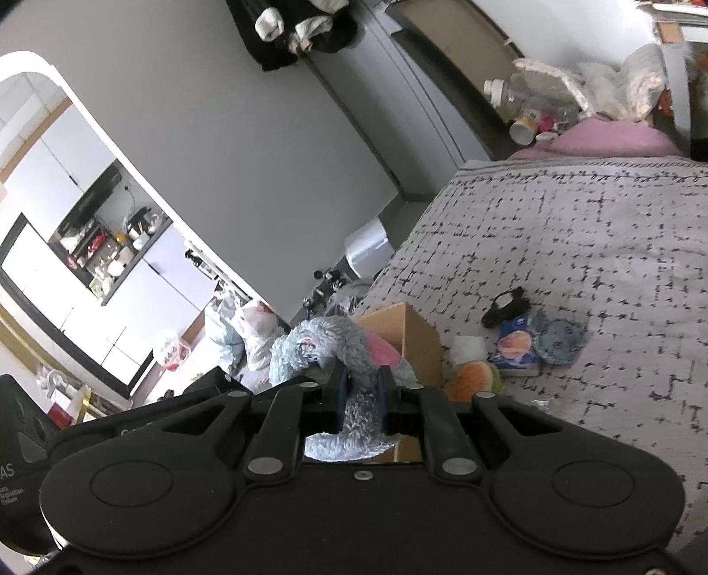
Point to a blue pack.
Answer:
(x=516, y=350)
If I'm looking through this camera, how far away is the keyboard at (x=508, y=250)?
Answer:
This image doesn't seem to have a keyboard in it.
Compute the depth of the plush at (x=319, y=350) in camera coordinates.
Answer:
15.6 centimetres
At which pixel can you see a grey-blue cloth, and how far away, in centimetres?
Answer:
(x=560, y=339), 29.4 centimetres
